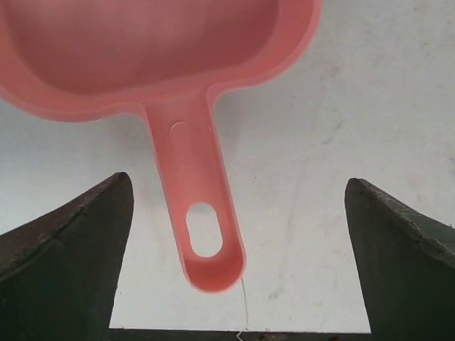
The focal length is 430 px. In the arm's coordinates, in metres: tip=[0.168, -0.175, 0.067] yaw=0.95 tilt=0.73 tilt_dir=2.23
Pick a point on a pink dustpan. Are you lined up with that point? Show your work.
Pink dustpan: pixel (116, 1)
Where the gripper would land if lowered vertically: (218, 168)
Error right in the picture ≈ -0.038 m
Error up in the picture ≈ 0.071 m
Picture right, in the arm's axes = (cos(yaw), sin(yaw)) = (cos(0.95), sin(0.95)) = (0.582, 0.813)
Picture up, in the arm's axes = (-sin(yaw), cos(yaw)) = (-0.813, 0.582)
Move = error right * picture right + error up * picture up = -0.038 * (0.582, 0.813) + 0.071 * (-0.813, 0.582) = (-0.080, 0.010) m
Goal = tip + move = (0.168, -0.175) + (-0.080, 0.010) = (0.088, -0.165) m
Length of the move = sqrt((-0.080)^2 + 0.010^2) = 0.081 m
Lined up (within 0.02 m)? 0.081 >= 0.02, so no
